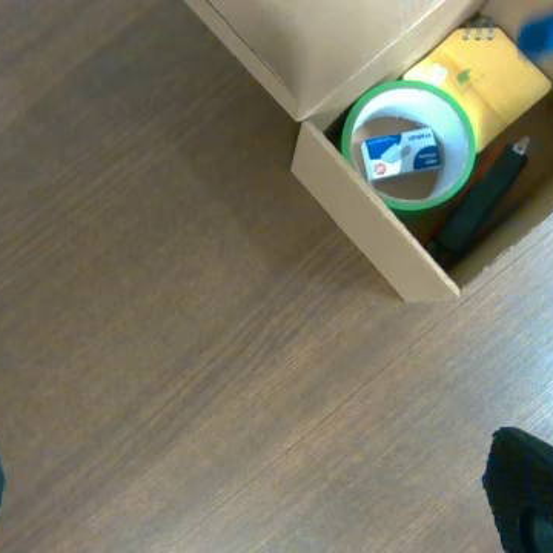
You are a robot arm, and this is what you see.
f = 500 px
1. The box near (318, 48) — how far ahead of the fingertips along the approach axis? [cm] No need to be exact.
25 cm
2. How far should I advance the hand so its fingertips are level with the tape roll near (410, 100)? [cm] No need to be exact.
30 cm
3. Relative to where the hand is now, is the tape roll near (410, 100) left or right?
right
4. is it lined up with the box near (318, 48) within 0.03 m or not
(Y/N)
N
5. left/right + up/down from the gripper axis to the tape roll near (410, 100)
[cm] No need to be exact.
right by 11 cm; up by 3 cm
